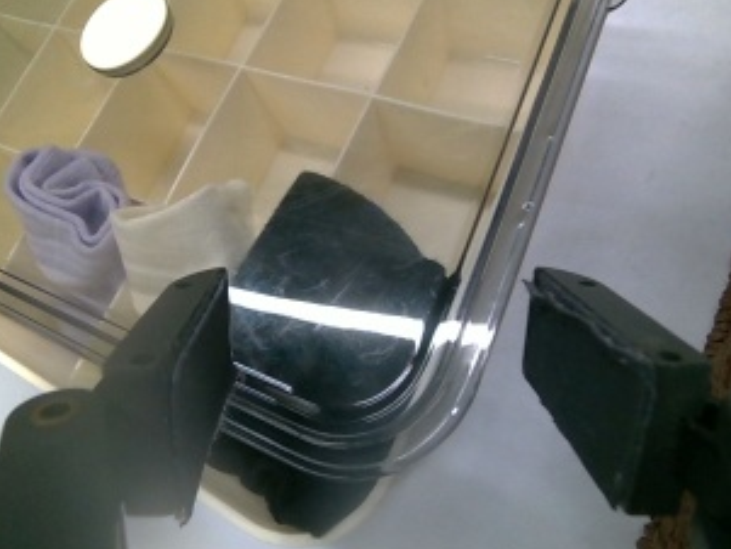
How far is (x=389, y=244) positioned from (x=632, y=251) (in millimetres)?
104

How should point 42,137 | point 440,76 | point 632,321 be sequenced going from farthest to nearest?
point 42,137 > point 440,76 > point 632,321

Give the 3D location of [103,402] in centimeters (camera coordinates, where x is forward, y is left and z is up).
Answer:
(6.5, 3.4, -1.6)

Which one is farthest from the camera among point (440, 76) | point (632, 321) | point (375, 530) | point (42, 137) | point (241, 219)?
point (42, 137)

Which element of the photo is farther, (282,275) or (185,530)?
(185,530)

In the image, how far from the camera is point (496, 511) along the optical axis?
0.176 metres

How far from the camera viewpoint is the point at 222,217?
15.4cm

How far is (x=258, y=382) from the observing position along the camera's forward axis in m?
0.129

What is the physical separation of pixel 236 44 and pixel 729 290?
0.785ft

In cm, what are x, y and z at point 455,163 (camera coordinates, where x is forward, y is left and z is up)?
(19.6, -3.3, 4.1)

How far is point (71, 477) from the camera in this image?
0.054 metres

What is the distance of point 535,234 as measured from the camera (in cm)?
20.3

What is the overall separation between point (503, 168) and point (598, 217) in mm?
90

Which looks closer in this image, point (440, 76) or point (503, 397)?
point (503, 397)

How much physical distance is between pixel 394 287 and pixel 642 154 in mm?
132

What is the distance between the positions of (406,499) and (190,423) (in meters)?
0.130

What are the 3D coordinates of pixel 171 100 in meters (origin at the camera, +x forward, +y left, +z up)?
(0.244, 0.092, 0.082)

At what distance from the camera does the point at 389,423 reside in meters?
0.116

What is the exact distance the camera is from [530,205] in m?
0.123

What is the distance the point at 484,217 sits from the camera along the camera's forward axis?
12.4cm

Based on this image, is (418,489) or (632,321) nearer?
(632,321)

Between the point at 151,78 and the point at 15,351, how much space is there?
13.3 cm

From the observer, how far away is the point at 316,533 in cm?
11.3
